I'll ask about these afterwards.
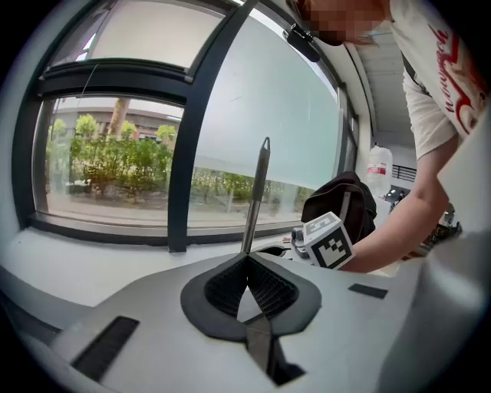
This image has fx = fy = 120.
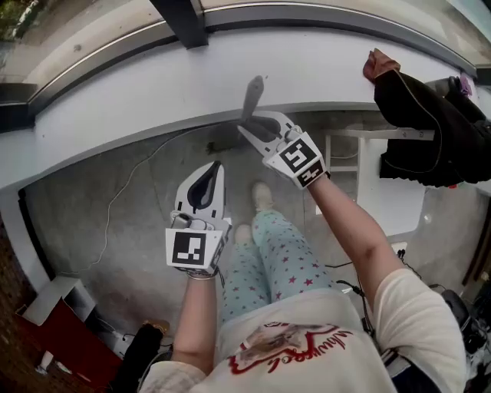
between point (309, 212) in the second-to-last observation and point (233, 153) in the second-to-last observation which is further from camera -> point (233, 153) in the second-to-last observation
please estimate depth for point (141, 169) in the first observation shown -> ~15.2 in
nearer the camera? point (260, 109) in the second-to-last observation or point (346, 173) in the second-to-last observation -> point (346, 173) in the second-to-last observation
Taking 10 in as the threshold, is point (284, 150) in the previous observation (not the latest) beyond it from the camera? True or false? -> true
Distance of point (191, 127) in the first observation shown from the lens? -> ~14.0 in
